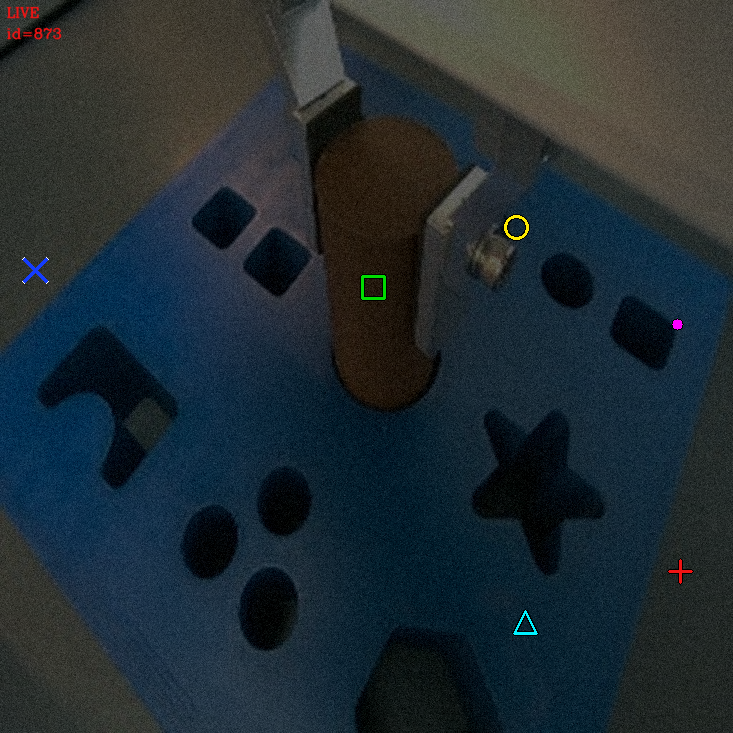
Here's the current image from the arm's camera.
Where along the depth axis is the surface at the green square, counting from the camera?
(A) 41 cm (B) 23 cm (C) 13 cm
C
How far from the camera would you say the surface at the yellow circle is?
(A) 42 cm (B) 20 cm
B
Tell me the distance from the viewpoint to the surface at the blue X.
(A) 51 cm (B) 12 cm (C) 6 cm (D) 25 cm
D
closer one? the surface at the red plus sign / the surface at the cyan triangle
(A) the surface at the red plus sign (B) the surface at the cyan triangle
B
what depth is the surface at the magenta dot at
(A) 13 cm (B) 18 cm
B
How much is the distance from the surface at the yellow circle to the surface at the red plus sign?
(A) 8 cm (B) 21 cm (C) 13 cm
C
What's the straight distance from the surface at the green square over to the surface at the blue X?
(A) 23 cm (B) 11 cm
A
